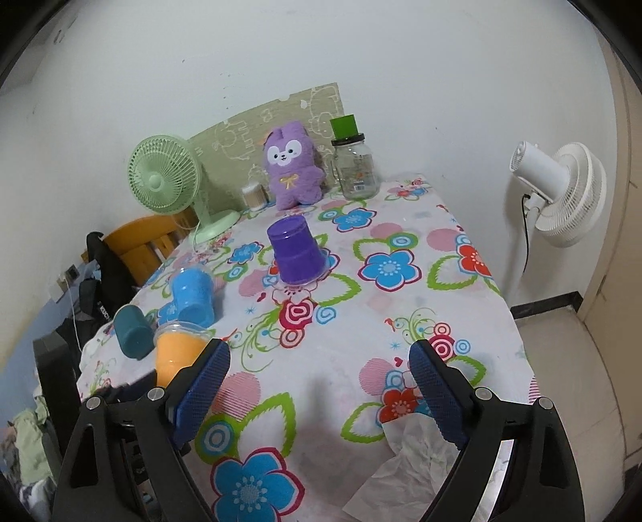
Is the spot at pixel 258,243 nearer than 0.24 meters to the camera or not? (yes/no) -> no
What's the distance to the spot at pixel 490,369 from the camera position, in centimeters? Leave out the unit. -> 16.2
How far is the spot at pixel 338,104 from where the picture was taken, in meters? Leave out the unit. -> 0.516
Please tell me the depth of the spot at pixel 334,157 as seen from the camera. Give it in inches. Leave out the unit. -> 19.4
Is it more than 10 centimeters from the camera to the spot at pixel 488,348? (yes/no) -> yes
